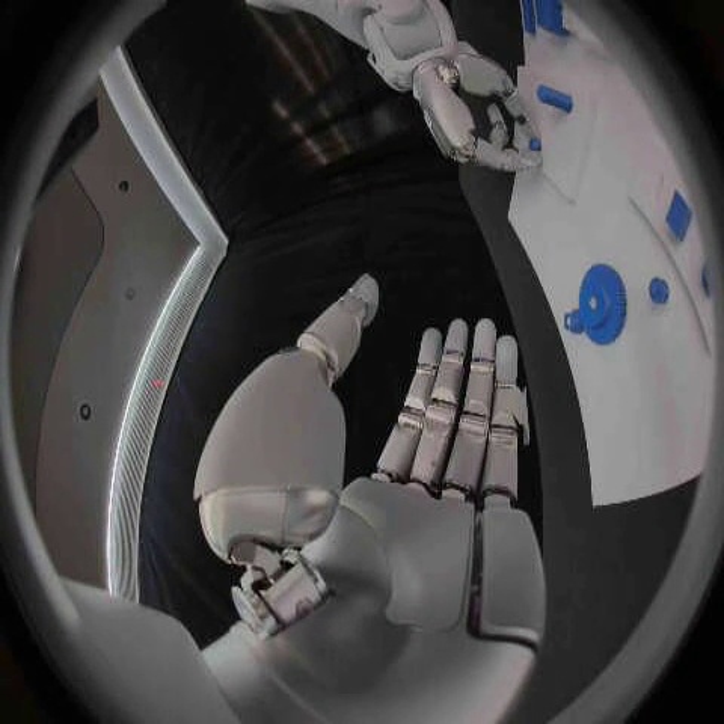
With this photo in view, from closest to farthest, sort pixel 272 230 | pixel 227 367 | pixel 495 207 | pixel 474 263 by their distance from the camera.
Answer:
pixel 495 207
pixel 474 263
pixel 227 367
pixel 272 230

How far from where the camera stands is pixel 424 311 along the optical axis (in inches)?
26.44

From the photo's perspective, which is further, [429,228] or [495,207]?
[429,228]

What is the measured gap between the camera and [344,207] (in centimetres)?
105.4

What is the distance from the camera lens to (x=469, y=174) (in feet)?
1.293

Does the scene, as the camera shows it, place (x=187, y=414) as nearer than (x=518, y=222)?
No

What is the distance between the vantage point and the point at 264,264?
113.2cm

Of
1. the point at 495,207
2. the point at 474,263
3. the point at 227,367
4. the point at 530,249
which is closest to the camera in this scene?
the point at 530,249

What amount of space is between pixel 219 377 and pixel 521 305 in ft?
3.963

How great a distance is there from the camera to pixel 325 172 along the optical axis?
1099mm

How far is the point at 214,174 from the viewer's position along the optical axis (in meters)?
0.939

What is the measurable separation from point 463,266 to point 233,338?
112.8 cm

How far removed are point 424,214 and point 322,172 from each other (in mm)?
740

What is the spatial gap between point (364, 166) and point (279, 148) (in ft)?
1.712

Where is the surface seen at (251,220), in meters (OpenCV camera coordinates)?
(-0.950, -0.947, 1.434)

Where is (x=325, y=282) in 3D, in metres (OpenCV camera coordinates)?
(-0.176, -0.281, 0.878)

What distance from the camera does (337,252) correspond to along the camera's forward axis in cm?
92.5

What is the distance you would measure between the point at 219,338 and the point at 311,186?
983mm

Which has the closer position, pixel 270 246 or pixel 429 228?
pixel 429 228

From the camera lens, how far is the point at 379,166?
1.021 metres

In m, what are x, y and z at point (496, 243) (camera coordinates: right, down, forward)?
(0.259, -0.188, 0.337)

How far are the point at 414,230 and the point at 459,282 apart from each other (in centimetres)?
30.7

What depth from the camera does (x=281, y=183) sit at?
3.881ft
